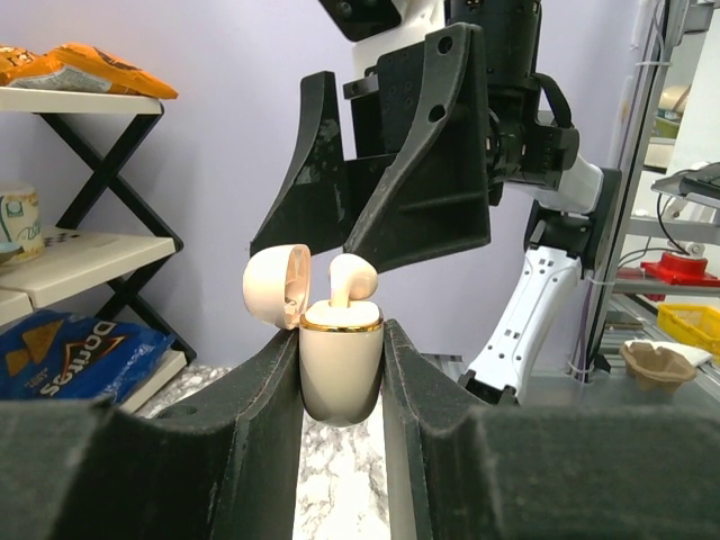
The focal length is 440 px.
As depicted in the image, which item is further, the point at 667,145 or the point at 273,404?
the point at 667,145

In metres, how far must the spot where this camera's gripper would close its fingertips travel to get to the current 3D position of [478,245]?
0.092

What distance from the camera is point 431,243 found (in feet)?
0.670

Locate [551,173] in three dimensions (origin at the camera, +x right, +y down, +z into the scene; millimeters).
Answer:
(144, -78, 335)

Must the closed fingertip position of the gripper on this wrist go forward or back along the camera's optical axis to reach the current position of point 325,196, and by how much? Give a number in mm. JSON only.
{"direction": "forward", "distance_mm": 99}

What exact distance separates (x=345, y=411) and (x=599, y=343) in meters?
0.801

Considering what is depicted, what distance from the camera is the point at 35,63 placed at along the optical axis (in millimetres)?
500

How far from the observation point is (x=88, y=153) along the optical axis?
676 millimetres

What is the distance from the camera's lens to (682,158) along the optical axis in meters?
2.621

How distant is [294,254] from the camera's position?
0.445 feet

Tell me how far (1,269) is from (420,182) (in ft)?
1.866

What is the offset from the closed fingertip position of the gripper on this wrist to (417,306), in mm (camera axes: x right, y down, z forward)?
(104, 37, 634)

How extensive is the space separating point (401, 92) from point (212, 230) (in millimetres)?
583

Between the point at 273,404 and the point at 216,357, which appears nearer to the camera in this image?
the point at 273,404

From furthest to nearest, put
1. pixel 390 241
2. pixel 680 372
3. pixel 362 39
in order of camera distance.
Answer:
pixel 680 372 → pixel 362 39 → pixel 390 241

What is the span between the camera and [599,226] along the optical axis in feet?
1.713

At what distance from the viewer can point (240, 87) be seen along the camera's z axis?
2.197 feet

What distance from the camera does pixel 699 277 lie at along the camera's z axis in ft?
3.863

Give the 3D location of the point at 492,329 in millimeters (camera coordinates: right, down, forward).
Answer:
(233, 97, 795)

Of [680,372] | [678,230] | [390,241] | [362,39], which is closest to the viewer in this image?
[390,241]

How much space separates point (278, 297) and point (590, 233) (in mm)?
498

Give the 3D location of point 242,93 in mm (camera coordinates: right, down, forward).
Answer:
(-185, -278, 672)

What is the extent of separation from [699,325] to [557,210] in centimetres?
236.0

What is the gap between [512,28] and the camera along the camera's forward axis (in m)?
0.266

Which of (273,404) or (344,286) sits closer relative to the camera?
(273,404)

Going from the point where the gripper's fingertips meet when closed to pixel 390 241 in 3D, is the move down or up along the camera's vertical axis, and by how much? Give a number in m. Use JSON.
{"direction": "up", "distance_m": 0.033}

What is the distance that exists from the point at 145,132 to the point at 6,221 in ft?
0.697
